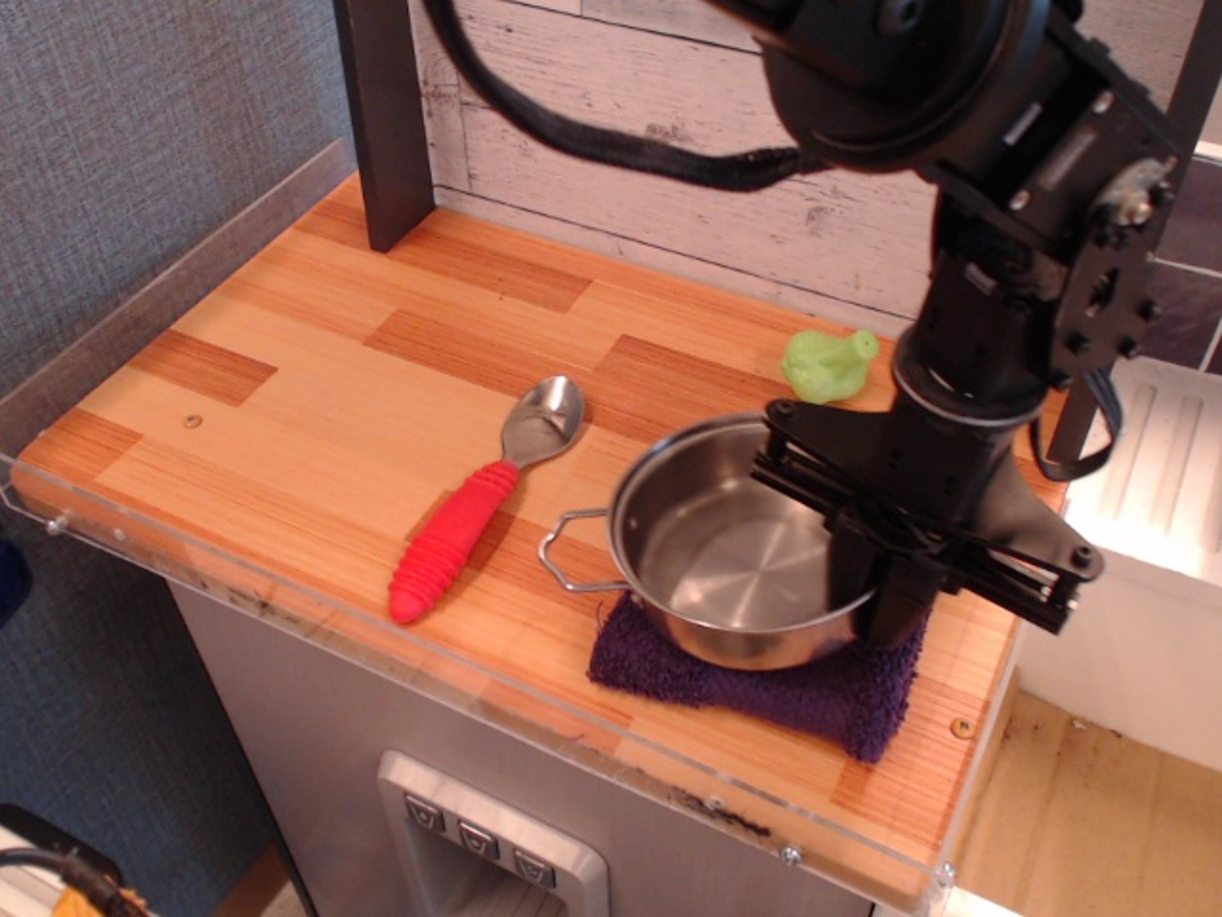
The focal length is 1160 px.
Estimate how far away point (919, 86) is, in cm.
18.2
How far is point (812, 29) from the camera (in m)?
0.160
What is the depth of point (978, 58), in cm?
17.6
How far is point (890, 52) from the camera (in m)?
0.173
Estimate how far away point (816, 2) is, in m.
0.160
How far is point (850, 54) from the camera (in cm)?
16.8
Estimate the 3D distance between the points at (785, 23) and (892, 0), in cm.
1.7
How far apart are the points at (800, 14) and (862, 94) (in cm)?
2.1
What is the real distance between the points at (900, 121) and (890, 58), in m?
0.013
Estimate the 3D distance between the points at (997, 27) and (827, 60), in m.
0.030
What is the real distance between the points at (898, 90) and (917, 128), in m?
0.009
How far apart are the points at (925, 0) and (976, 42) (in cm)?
1.2
